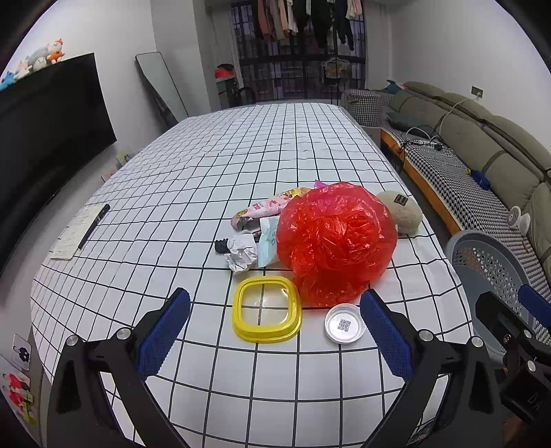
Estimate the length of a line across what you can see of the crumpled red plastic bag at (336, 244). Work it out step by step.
Actual span: about 12.2 cm
Edges: (324, 183), (349, 302)
Span in pixels = sqrt((349 - 324)^2 + (302 - 183)^2) = 122 px
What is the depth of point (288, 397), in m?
0.140
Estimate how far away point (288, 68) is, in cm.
290.3
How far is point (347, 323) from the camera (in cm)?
18.5
